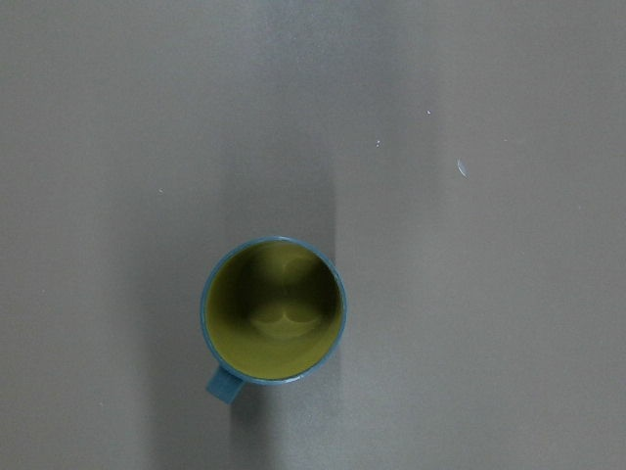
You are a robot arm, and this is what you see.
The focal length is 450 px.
camera-to-cup at (273,309) distance (millimetres):
347
point (408,32) depth value (millimetres):
351
point (186,32) depth from viewpoint (millimetres):
351
point (361,383) depth from viewpoint (millimetres):
349
range to point (289,410) (millimetres):
348
point (553,196) distance from lens (millimetres):
350
